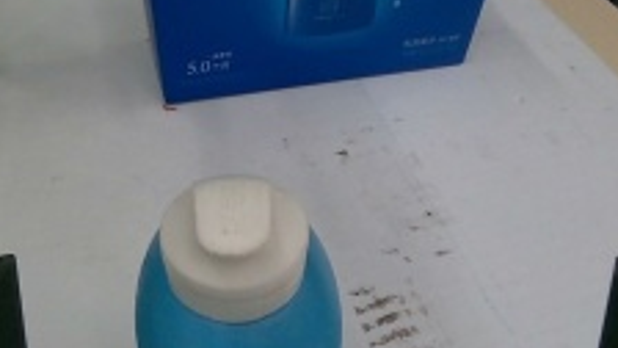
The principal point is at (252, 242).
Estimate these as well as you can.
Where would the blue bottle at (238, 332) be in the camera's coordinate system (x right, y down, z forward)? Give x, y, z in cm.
(-0.3, 2.0, 13.1)
